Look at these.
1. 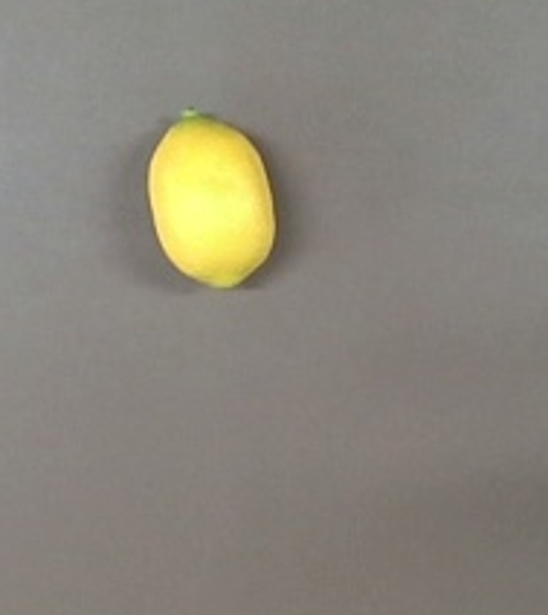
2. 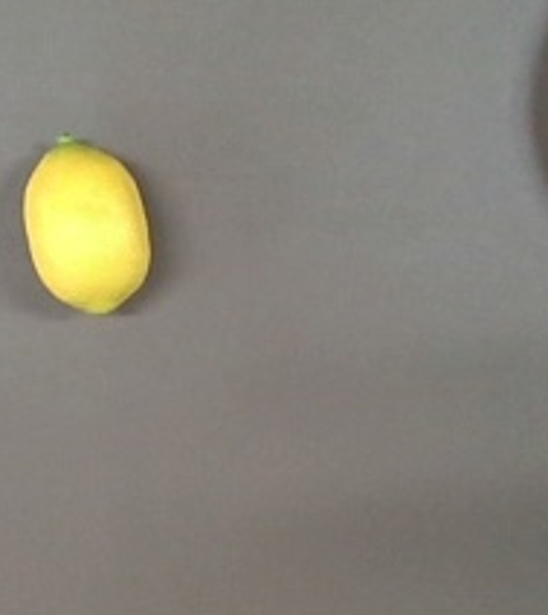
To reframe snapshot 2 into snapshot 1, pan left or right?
Left
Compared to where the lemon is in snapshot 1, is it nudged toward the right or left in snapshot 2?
Left
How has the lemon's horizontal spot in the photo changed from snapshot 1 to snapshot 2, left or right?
Left
